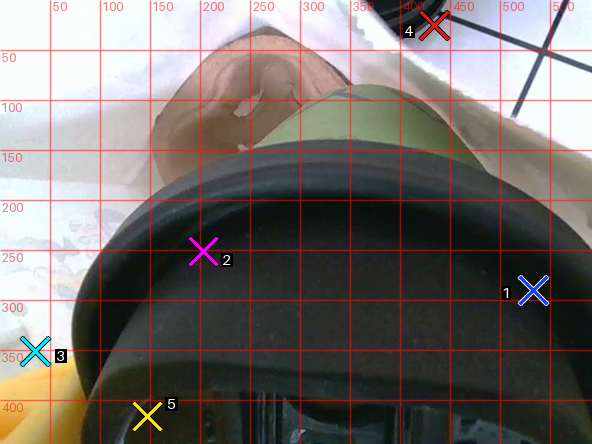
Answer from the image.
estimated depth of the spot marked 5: 69 mm
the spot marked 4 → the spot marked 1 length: 304 mm
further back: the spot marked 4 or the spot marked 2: the spot marked 4
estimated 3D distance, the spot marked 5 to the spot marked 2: 26 mm
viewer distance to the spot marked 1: 60 mm
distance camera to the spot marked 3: 401 mm
